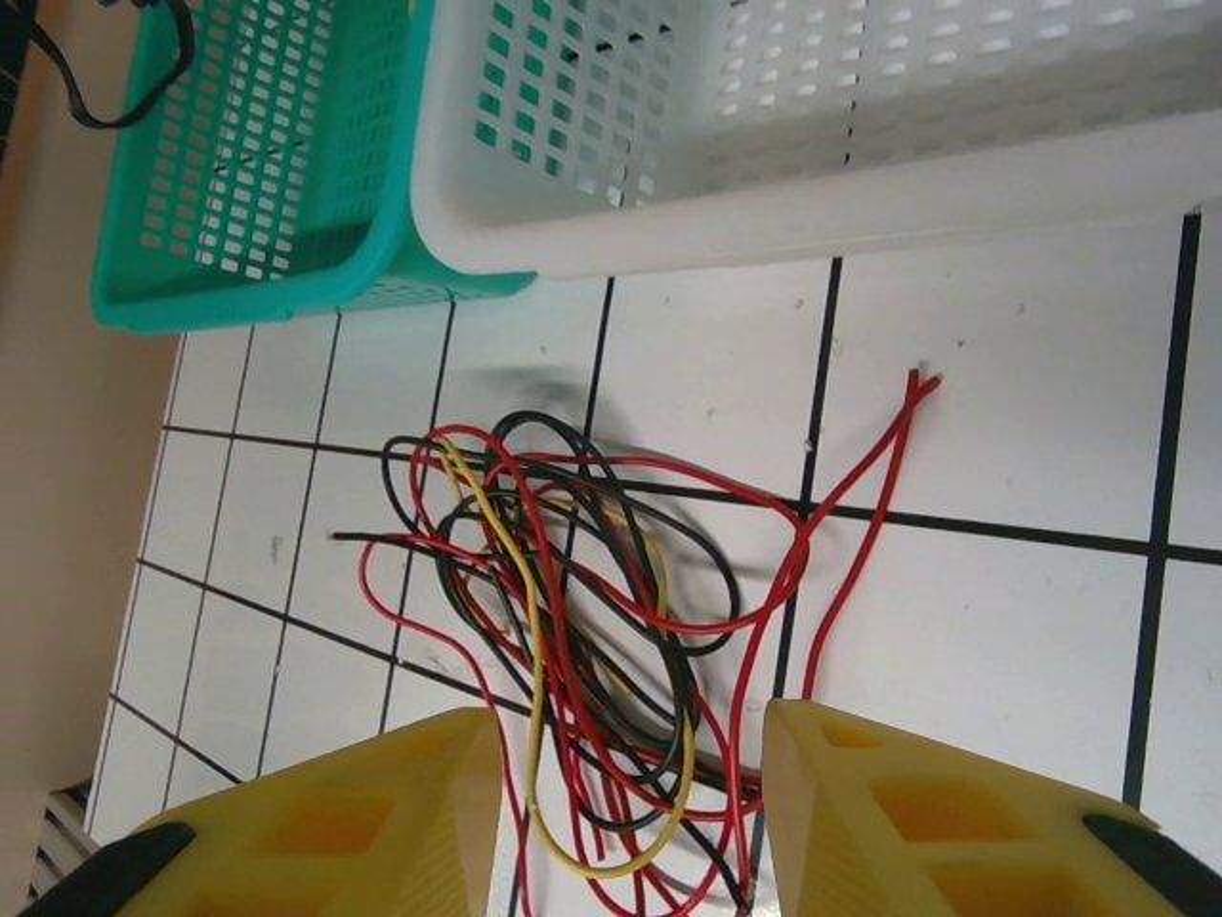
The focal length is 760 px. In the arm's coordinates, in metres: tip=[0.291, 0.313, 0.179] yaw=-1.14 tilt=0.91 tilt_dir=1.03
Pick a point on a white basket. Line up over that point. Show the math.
White basket: at (604, 134)
Spot straight below the gripper: (955, 687)
Error right in the picture ≈ -0.087 m
Error up in the picture ≈ 0.199 m
Picture right, in the arm's axes = (cos(yaw), sin(yaw)) = (cos(-1.14), sin(-1.14)) = (0.418, -0.909)
Picture up, in the arm's axes = (-sin(yaw), cos(yaw)) = (0.909, 0.418)
Move = error right × picture right + error up × picture up = -0.087 × (0.418, -0.909) + 0.199 × (0.909, 0.418) = (0.145, 0.162) m
Goal = tip + move = (0.291, 0.313) + (0.145, 0.162) = (0.436, 0.475) m
Length of the move = √(0.145² + 0.162²) = 0.217 m
Lined up to begin with (within 0.02 m)? 0.217 ≥ 0.02, so no
